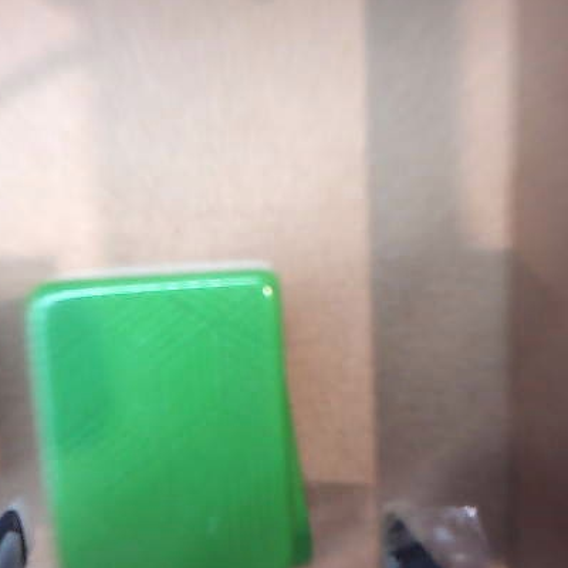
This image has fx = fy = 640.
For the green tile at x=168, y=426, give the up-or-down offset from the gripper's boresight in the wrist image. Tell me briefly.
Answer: 25 mm up in the tool frame.
